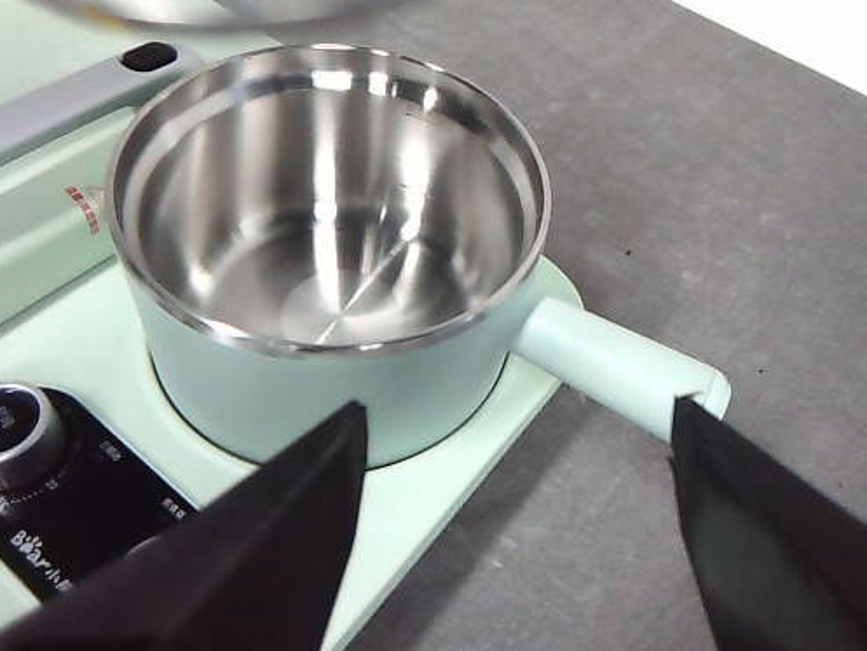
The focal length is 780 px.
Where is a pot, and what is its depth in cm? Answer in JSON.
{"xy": [327, 212], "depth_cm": 36.1}
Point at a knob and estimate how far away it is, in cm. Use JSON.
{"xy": [6, 438], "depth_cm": 26.8}
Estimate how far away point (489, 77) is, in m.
0.586
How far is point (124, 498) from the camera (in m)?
0.281
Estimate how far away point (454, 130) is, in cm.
33.3
